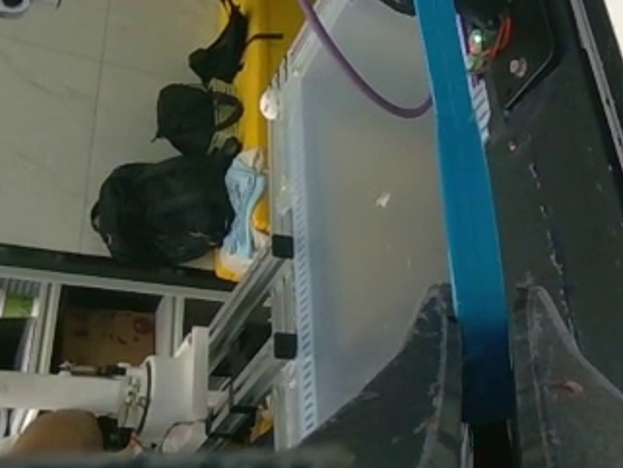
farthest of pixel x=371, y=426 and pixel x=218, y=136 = Pixel x=218, y=136.
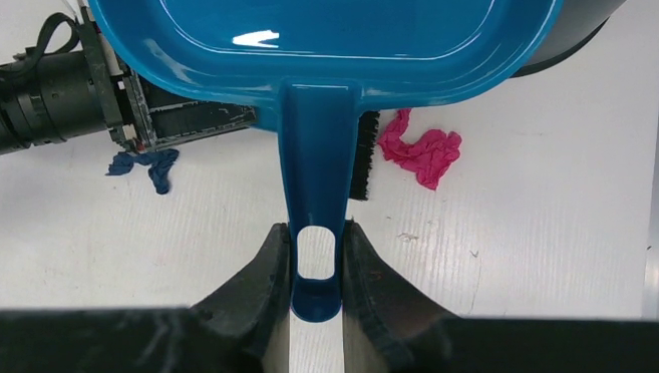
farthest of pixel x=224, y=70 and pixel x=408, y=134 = Pixel x=408, y=134.
